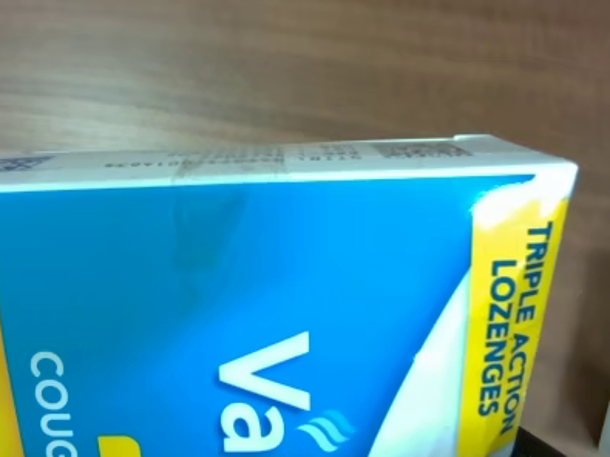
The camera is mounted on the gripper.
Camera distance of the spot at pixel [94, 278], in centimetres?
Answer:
6
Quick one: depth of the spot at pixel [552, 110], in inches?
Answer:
12
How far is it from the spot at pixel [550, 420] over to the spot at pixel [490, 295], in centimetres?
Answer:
28
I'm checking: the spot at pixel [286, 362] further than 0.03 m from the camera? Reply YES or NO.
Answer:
YES.
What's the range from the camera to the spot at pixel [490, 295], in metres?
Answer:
0.06
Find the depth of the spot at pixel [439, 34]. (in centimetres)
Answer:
33
